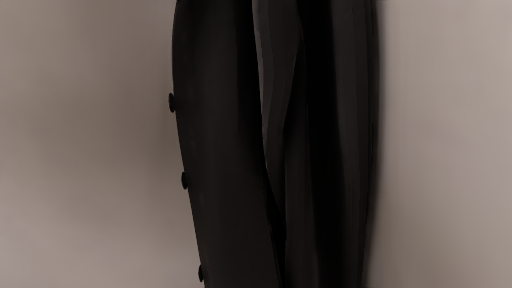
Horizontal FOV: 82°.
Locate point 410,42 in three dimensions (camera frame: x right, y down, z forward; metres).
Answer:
(0.094, -0.062, 0.180)

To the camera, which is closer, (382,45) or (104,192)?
(382,45)

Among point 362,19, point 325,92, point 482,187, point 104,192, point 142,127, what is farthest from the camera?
point 104,192

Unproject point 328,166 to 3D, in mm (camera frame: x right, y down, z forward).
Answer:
(79, 25, 324)

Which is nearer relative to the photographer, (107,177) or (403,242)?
(403,242)

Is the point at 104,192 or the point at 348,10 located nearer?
the point at 348,10

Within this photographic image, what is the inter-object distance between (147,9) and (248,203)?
290 mm

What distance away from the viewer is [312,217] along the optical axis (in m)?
0.306

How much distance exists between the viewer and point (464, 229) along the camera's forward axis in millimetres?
158

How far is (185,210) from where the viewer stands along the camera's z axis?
48.9 centimetres

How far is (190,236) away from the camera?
0.505m

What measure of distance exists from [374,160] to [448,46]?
0.129 m

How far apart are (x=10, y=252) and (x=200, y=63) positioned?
49.0cm

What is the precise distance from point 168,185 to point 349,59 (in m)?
0.350

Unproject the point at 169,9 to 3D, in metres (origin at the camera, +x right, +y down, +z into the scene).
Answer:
(-0.114, -0.177, 0.390)

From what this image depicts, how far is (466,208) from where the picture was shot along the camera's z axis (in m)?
0.154

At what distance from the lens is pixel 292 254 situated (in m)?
0.295

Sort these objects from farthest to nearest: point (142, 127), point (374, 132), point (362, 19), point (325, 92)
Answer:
point (142, 127)
point (325, 92)
point (374, 132)
point (362, 19)

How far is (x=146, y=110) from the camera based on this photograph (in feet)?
1.414

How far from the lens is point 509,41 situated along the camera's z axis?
0.115m

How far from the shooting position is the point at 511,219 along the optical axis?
0.127m

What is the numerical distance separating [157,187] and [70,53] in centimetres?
22.4

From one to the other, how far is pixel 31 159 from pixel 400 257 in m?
0.500
